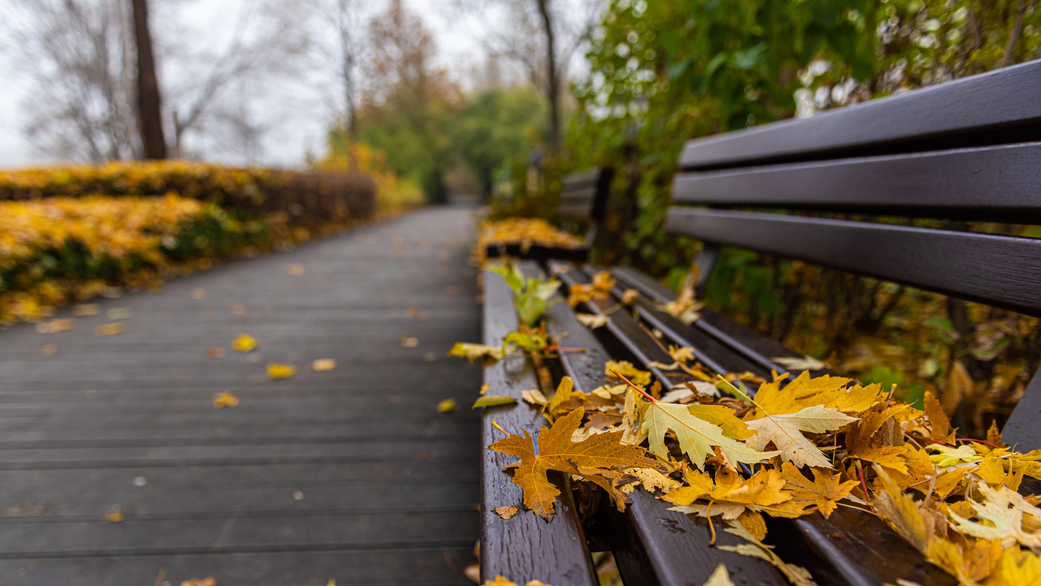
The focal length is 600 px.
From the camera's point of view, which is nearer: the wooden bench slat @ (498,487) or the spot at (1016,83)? wooden bench slat @ (498,487)
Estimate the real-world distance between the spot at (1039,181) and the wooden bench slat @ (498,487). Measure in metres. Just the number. 0.863
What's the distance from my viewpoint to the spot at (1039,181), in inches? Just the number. 33.4
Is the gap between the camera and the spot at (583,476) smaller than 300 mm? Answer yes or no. no
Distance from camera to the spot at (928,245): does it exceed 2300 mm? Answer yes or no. no
